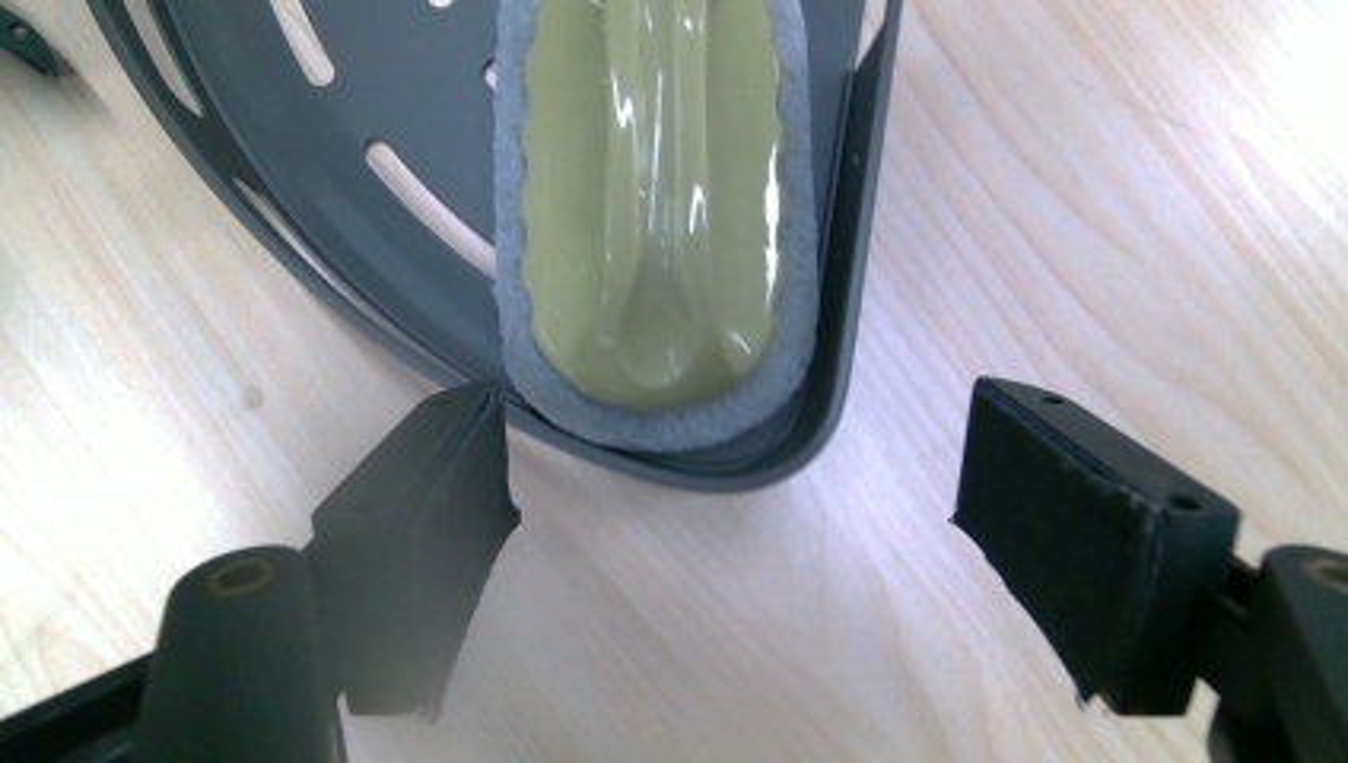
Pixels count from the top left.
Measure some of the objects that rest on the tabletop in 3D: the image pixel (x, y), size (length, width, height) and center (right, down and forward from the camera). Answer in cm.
1. black plastic part: [1114, 551]; [4.3, 1.3, 11.8]; [5.6, 2.3, 13.8] cm

